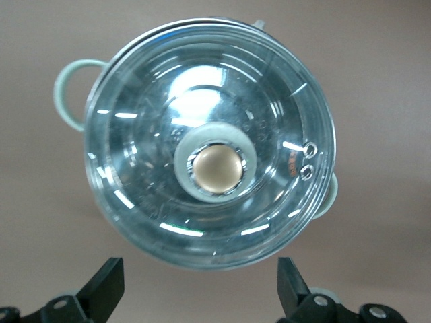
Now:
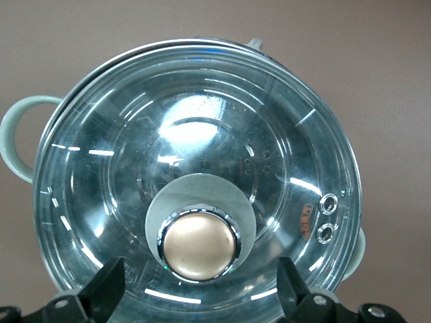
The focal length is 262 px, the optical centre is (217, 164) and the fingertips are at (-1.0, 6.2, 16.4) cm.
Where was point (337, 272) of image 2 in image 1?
[314, 205]
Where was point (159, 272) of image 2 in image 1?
[174, 209]
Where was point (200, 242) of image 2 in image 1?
[218, 166]
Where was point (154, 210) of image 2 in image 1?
[183, 148]
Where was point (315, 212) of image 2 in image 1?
[300, 160]
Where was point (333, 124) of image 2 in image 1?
[316, 90]
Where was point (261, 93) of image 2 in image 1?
[262, 65]
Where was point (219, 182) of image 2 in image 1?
[230, 128]
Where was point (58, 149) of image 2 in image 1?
[104, 103]
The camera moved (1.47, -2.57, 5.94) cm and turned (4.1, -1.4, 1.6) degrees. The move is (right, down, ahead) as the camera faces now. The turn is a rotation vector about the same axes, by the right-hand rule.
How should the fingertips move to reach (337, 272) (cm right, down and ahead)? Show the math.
Same point in image 1: (314, 205)
Lens distortion: small
Without the rotation = (314, 205) rotated by (-4.1, 1.4, -1.6) degrees = (324, 222)
Disparity in y = 222 − 272 = -50 px
Pixels from centre = 222 − 164 = 58 px
Depth = (focal length × move down − pixels from centre × move ahead) ÷ disparity = (262 × (-2.57) − 58 × 5.94) ÷ (-50) = (-673.34 − 344.52) ÷ (-50) = -1017.86 ÷ (-50) = 20.4 cm
Right of the camera = (x − centre x) × depth ÷ focal length = (337 − 217) × 20.4 ÷ 262 = 9.3 cm
Down from the camera = (y − centre y) × depth ÷ focal length = (272 − 164) × 20.4 ÷ 262 = 8.4 cm
From the fingertips = (right, down, depth) − fingertips = (9.3, 8.4, 20.4) − (-1.0, 6.2, 16.4) = (10.3, 2.2, 4.0) cm
Would closing now pinch that exact spot? no
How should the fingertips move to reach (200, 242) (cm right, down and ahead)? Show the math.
Same point in image 1: (218, 166)
Lens distortion: small
Without the rotation = (218, 166) rotated by (-4.1, 1.4, -1.6) degrees = (225, 185)
Disparity in y = 185 − 242 = -57 px
Pixels from centre = 185 − 164 = 21 px
Depth = (focal length × move down − pixels from centre × move ahead) ÷ disparity = (262 × (-2.57) − 21 × 5.94) ÷ (-57) = (-673.34 − 124.74) ÷ (-57) = -798.08 ÷ (-57) = 14.0 cm
Right of the camera = (x − centre x) × depth ÷ focal length = (200 − 217) × 14.0 ÷ 262 = -0.9 cm
Down from the camera = (y − centre y) × depth ÷ focal length = (242 − 164) × 14.0 ÷ 262 = 4.2 cm
From the fingertips = (right, down, depth) − fingertips = (-0.9, 4.2, 14.0) − (-1.0, 6.2, 16.4) = (0.1, -2.0, -2.4) cm
Would closing now pinch that exact spot? no
